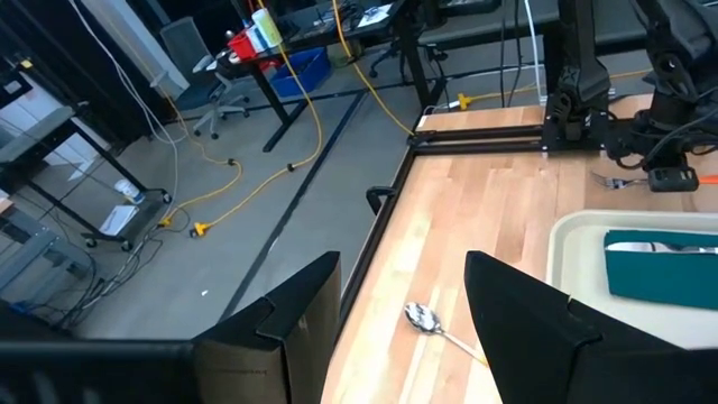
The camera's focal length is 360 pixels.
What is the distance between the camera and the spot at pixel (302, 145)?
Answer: 119.5 inches
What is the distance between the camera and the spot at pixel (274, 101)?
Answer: 128.4 inches
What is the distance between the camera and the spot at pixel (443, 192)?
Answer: 32.9 inches
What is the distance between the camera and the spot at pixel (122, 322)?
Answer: 90.6 inches
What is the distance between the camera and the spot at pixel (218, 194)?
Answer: 116.9 inches
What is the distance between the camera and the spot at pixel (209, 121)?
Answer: 160.9 inches
